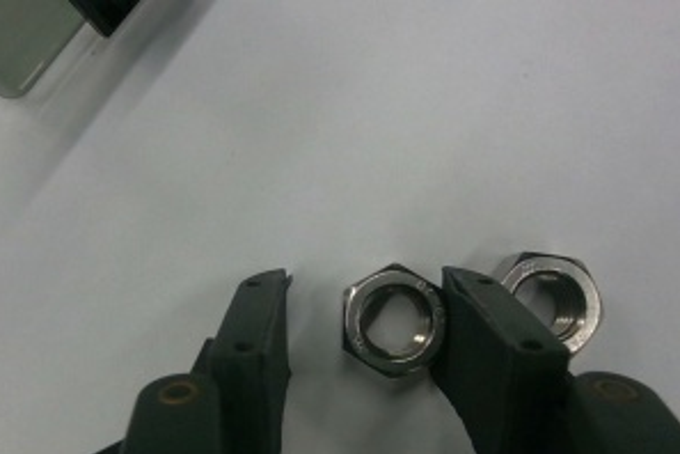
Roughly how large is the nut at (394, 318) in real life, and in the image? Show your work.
Real span ~ 2.0 cm
Edges: (394, 264), (394, 377)
Apparent span = 377 - 264 = 113 px
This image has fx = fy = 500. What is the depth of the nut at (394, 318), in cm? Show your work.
Depth = focal length * real span / apparent span = 500 * 2.0 / 113 = 8.8 cm
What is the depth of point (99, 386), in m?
0.110
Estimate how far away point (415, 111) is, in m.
0.112
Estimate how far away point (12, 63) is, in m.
0.102
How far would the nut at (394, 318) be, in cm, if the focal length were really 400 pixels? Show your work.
Depth = focal length * real span / apparent span = 400 * 2.0 / 113 = 7.1 cm
